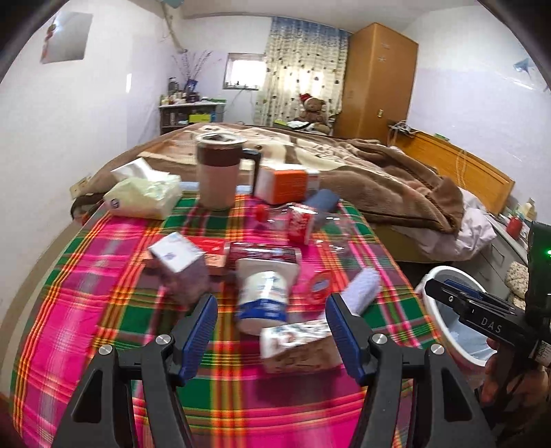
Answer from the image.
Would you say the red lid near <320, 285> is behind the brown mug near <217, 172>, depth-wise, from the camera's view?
No

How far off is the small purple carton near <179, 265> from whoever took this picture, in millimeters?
The camera is 171 millimeters from the small purple carton near <179, 265>.

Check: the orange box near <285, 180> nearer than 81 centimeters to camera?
Yes

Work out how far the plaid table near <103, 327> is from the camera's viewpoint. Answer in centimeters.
Around 16.2 centimeters.

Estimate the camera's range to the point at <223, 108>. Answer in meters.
Maybe 2.176 meters.

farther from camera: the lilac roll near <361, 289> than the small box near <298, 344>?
Yes

